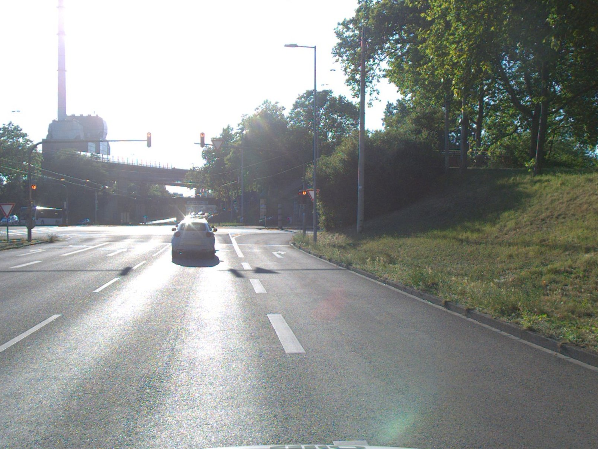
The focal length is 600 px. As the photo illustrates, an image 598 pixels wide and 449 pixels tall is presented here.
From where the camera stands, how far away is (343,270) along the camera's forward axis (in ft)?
62.8

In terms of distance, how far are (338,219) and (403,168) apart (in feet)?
17.3

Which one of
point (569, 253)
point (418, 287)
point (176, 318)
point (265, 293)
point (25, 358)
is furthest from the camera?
point (569, 253)

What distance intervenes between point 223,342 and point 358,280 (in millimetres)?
8879

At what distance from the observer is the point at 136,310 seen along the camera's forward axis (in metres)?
10.3

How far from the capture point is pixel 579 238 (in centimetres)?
1663

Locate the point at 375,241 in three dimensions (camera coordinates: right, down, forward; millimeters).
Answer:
(3583, 758, 28582)

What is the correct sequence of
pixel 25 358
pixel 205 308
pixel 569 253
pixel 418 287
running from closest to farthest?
1. pixel 25 358
2. pixel 205 308
3. pixel 418 287
4. pixel 569 253

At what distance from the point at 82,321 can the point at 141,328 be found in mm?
1094

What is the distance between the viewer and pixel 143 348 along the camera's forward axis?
23.5 ft

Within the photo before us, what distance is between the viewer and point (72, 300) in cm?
1134

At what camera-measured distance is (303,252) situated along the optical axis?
2852 cm

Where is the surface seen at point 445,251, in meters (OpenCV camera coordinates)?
(4.96, 0.87, 20.55)

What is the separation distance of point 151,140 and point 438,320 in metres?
29.8

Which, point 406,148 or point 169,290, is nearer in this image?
point 169,290

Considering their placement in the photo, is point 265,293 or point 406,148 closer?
point 265,293

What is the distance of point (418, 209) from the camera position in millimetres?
34178

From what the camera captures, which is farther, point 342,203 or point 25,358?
point 342,203

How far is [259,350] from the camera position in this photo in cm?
738

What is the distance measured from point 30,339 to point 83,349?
1.16 meters

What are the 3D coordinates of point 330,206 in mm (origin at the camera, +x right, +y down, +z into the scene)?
(2110, -1152, 40053)

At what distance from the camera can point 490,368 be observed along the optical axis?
6509 millimetres

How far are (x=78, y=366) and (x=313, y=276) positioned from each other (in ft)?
36.5
